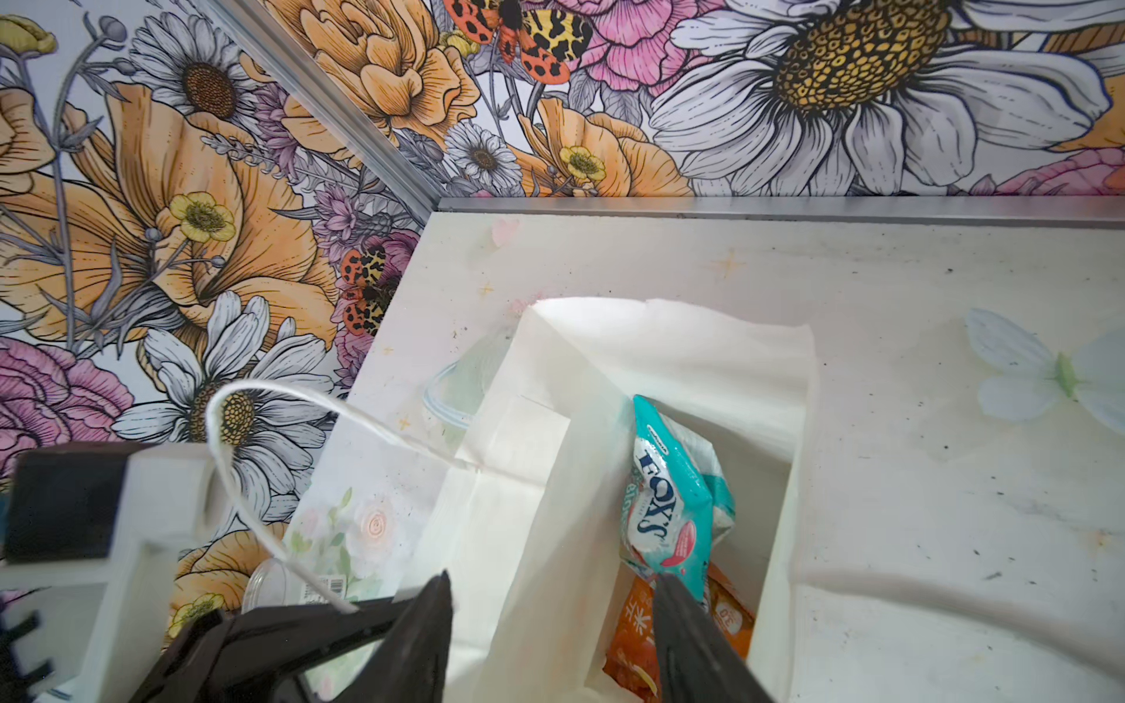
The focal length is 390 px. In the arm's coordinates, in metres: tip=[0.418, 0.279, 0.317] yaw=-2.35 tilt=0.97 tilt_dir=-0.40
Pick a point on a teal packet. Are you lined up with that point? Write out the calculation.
Teal packet: at (670, 492)
Spot straight below the gripper: (709, 564)
Gap right in the image ≈ -0.001 m
Gap up in the image ≈ 0.041 m
Image right, in the arm's axes = (cos(yaw), sin(yaw)) = (cos(-2.35), sin(-2.35)) = (-0.703, -0.711)
Image up, in the arm's axes = (-sin(yaw), cos(yaw)) = (0.711, -0.703)
Move = gap right × image right + gap up × image up = -0.001 × (-0.703, -0.711) + 0.041 × (0.711, -0.703) = (0.030, -0.028) m
New position = tip + move = (0.418, 0.279) + (0.030, -0.028) = (0.448, 0.251) m
Distance to move = √(0.030² + (-0.028)²) = 0.041 m
Lined up (within 0.02 m)? 0.041 ≥ 0.02, so no
